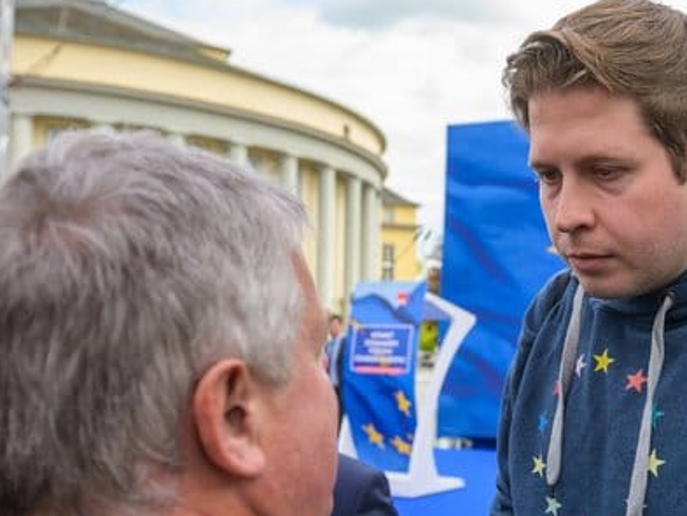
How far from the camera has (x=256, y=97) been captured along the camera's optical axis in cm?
3819

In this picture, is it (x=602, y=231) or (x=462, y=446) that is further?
(x=462, y=446)

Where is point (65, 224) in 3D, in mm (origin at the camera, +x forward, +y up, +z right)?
(817, 28, -233)

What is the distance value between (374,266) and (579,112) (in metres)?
45.5

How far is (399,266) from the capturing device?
52.6 meters

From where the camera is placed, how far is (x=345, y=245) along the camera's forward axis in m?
45.9

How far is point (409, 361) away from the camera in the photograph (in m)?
5.78

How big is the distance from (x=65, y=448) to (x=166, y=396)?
99 mm

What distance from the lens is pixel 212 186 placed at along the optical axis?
868mm

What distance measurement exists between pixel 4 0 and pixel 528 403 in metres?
13.4

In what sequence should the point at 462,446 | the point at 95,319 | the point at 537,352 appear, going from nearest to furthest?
the point at 95,319 → the point at 537,352 → the point at 462,446

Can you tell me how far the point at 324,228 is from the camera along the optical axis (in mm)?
41762

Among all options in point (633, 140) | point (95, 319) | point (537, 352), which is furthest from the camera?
point (537, 352)

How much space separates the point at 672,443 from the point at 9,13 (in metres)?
14.0

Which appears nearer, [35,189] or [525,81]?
[35,189]

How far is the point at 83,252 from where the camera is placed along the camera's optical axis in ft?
2.63

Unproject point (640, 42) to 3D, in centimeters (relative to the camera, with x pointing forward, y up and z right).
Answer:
(141, 32, 44)

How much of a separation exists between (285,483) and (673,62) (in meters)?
0.89

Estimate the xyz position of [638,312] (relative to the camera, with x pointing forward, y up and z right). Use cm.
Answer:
(149, -9, 46)

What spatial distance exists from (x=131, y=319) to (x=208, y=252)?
9 centimetres

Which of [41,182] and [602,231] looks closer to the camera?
[41,182]

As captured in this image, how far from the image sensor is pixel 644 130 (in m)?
1.40

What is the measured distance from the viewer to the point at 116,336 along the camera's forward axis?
0.80 metres
